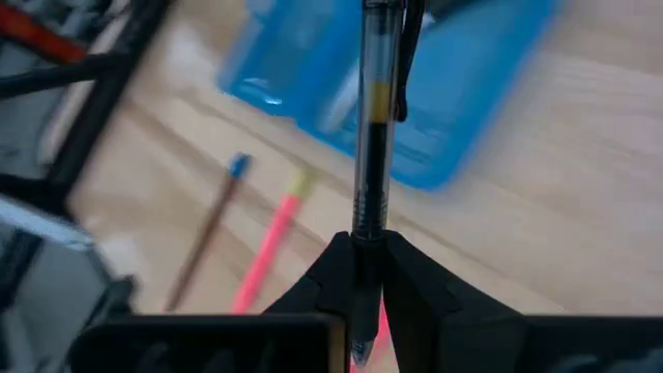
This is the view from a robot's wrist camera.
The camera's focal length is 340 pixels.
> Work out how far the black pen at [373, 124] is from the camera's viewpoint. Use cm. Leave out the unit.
8.5
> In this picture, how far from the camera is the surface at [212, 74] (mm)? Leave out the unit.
385
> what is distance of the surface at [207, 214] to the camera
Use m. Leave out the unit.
0.333
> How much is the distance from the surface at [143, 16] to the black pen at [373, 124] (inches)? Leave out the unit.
20.6
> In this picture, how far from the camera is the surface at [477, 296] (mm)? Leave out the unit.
63
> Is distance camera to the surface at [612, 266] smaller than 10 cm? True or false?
false
